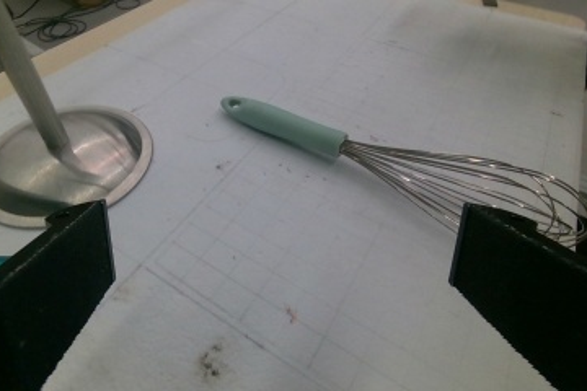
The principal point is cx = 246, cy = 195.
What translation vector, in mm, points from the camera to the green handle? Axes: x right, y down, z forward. (60, -49, 300)
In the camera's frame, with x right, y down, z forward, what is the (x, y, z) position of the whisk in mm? (163, -12, 296)
